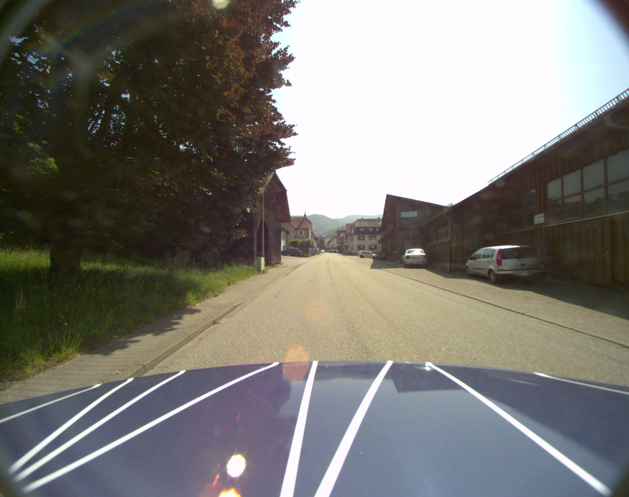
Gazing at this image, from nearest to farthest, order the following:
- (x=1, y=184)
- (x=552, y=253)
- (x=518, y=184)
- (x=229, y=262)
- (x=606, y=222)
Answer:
(x=1, y=184)
(x=606, y=222)
(x=552, y=253)
(x=518, y=184)
(x=229, y=262)

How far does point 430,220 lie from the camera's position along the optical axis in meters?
19.2

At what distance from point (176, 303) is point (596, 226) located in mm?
13019

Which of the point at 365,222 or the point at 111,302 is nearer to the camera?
the point at 111,302

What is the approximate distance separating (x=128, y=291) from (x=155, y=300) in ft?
2.59

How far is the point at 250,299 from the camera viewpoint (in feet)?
24.8

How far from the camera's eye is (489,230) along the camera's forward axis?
44.1ft

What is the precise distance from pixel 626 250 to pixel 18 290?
607 inches

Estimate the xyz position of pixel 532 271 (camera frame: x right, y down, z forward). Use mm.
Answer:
(8151, 778, 8326)

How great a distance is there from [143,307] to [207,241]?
102 inches

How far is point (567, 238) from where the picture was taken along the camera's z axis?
27.4 feet

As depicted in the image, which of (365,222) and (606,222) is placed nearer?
(606,222)

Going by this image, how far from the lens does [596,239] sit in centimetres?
725

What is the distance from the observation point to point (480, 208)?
13605 mm

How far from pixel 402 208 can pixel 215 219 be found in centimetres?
2063

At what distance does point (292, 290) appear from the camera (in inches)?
362

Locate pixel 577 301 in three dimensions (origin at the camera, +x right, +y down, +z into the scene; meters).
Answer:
(8.07, 1.54, 6.80)

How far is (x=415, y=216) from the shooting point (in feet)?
72.0

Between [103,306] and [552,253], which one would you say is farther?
[552,253]

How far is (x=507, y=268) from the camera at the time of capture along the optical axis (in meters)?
8.55

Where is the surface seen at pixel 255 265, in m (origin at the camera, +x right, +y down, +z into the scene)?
(-4.02, 0.99, 14.74)

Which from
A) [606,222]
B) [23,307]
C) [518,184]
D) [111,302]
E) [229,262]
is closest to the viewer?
[23,307]

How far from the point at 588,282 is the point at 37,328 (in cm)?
1422
